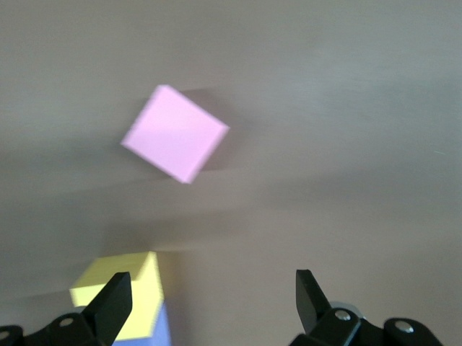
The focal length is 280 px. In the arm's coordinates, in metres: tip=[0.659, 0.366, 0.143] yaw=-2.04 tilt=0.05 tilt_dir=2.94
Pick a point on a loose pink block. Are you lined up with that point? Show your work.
Loose pink block: at (175, 132)
Spot straight below the gripper: (219, 206)
Gap right in the image ≈ -0.034 m
Gap up in the image ≈ 0.082 m
Image right, in the arm's axes = (cos(yaw), sin(yaw)) = (cos(-2.04), sin(-2.04)) = (-0.452, -0.892)
Image up, in the arm's axes = (-sin(yaw), cos(yaw)) = (0.892, -0.452)
Move = gap right · image right + gap up · image up = -0.034 · (-0.452, -0.892) + 0.082 · (0.892, -0.452) = (0.089, -0.007) m
New position = tip + move = (0.659, 0.366) + (0.089, -0.007) = (0.748, 0.359) m
Length of the move = √(0.089² + (-0.007)²) = 0.089 m
Lined up (within 0.02 m)? 0.089 ≥ 0.02, so no
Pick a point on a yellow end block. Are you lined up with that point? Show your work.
Yellow end block: at (147, 297)
Spot straight below the gripper: (219, 206)
Gap right in the image ≈ -0.075 m
Gap up in the image ≈ -0.084 m
Image right, in the arm's axes = (cos(yaw), sin(yaw)) = (cos(-2.04), sin(-2.04)) = (-0.452, -0.892)
Image up, in the arm's axes = (-sin(yaw), cos(yaw)) = (0.892, -0.452)
Move = gap right · image right + gap up · image up = -0.075 · (-0.452, -0.892) + (-0.084) · (0.892, -0.452) = (-0.041, 0.105) m
New position = tip + move = (0.659, 0.366) + (-0.041, 0.105) = (0.618, 0.471) m
Length of the move = √((-0.041)² + 0.105²) = 0.113 m
Lined up (within 0.02 m)? 0.113 ≥ 0.02, so no
